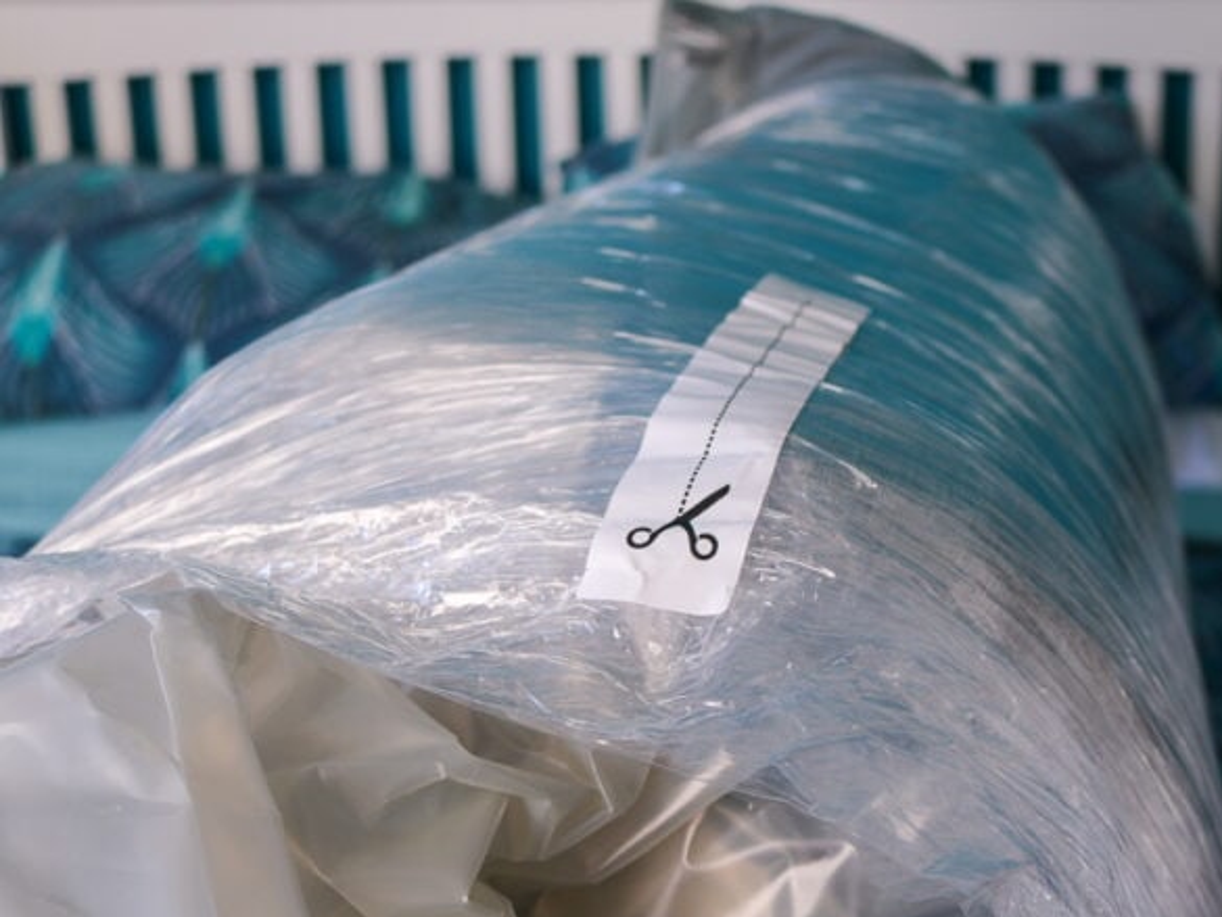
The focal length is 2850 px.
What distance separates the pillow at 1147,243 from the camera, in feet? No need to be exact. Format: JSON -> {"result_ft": 10}
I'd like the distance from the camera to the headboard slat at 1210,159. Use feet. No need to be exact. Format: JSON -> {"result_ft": 10}
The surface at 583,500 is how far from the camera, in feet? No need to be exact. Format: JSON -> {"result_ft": 5}
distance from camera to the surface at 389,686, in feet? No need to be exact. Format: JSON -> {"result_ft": 5}
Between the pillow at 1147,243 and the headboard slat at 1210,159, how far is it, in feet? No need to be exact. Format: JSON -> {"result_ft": 1}
